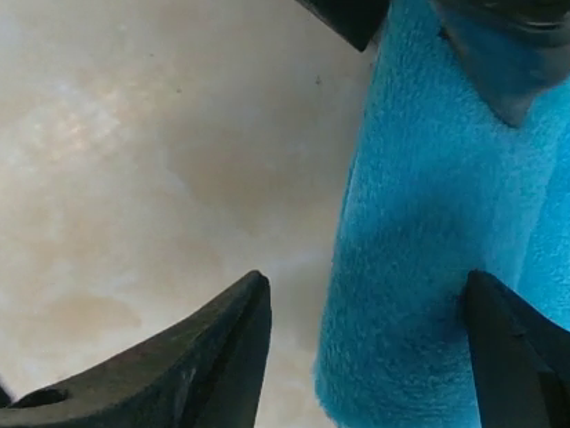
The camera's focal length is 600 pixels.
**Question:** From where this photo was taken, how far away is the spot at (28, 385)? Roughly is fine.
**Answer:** Estimated at 18 cm.

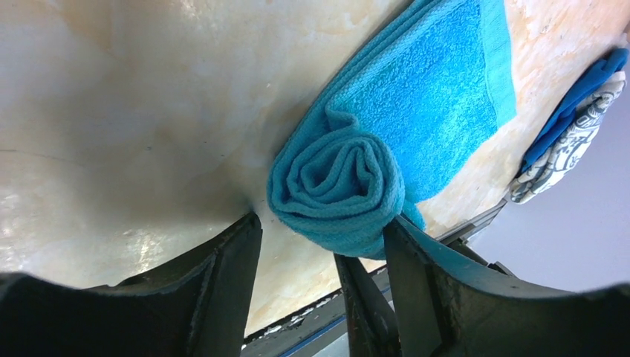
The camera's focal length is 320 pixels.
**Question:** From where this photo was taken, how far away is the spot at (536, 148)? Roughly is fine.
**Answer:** Estimated at 52 cm.

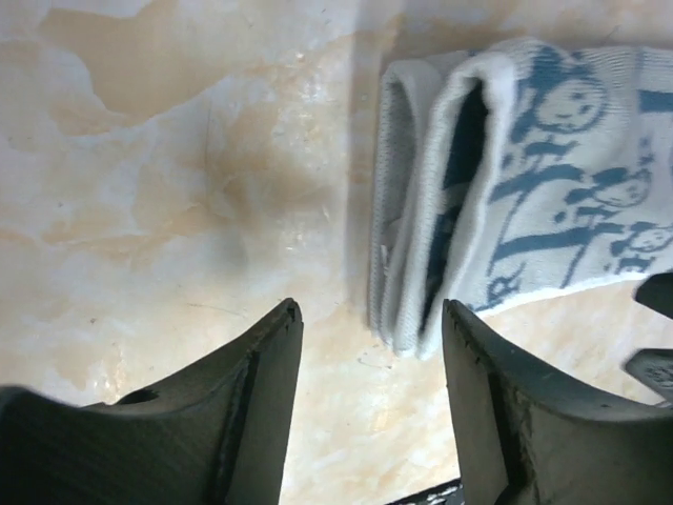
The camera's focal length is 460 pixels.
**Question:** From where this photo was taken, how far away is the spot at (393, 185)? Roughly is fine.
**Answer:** Estimated at 17 cm.

